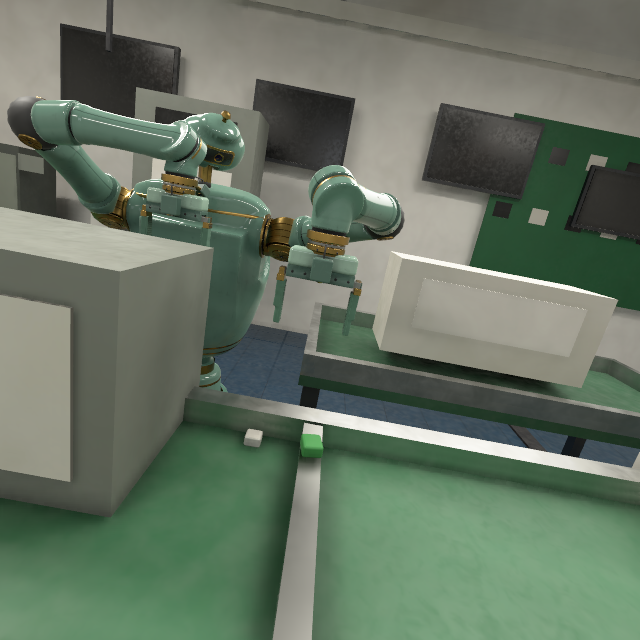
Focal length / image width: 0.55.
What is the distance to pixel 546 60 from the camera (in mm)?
3213

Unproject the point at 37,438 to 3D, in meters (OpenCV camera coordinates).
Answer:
(-0.345, 0.145, 0.448)

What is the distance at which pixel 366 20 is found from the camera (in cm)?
318.2

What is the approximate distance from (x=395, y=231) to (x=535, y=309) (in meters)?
0.928

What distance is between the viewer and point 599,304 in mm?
1422

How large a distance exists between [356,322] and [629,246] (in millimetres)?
3337

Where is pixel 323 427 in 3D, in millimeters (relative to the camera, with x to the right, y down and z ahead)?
(7, 207, 707)

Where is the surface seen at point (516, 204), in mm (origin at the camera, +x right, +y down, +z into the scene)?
(1893, -1113, 3537)

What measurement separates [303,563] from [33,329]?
40.1cm

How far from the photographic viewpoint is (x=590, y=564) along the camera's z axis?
1.833 ft

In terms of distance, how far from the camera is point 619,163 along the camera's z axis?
340.9cm

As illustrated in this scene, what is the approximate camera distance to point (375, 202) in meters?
0.642

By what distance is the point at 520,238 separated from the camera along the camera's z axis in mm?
3620

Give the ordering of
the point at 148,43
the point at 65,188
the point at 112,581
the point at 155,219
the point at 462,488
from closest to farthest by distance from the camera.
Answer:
the point at 112,581 → the point at 462,488 → the point at 155,219 → the point at 148,43 → the point at 65,188

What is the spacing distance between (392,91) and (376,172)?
2.335ft

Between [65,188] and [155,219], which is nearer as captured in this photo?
[155,219]

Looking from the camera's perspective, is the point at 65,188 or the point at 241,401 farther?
the point at 65,188

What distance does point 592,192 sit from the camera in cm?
343.5

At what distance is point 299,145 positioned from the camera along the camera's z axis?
3.419m

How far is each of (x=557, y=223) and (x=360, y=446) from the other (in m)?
3.812

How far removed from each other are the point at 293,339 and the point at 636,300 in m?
3.525

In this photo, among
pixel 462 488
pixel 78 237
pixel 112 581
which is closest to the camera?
pixel 112 581
